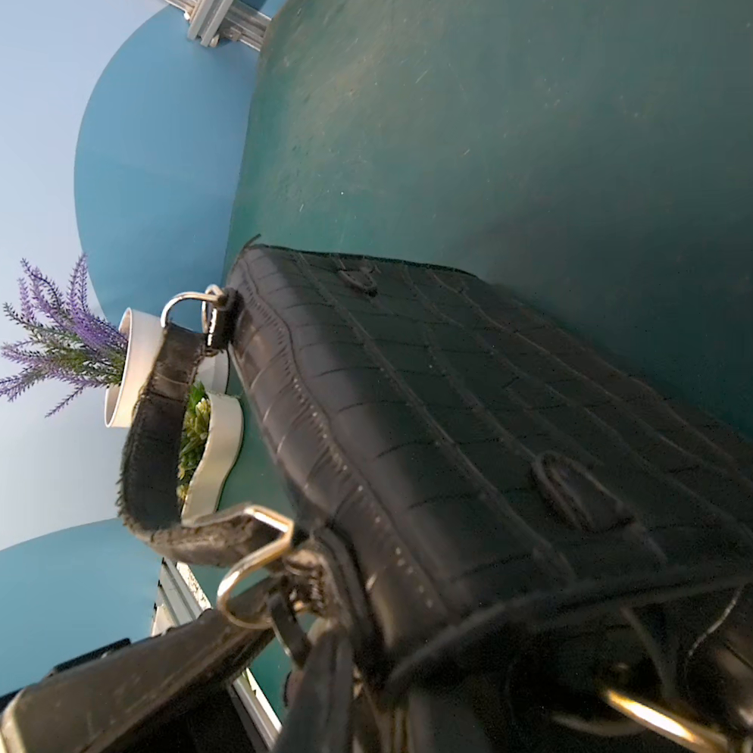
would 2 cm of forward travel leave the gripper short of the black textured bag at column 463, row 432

yes

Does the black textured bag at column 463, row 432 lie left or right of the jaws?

right

